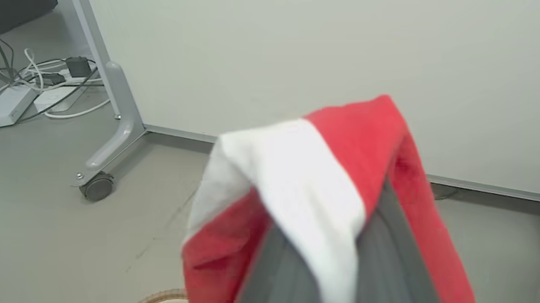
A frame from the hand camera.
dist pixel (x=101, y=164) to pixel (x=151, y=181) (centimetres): 11
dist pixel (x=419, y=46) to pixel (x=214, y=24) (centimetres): 37
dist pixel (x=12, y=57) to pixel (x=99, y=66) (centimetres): 81
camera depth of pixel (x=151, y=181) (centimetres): 90
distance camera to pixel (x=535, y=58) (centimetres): 47
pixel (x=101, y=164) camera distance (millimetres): 861
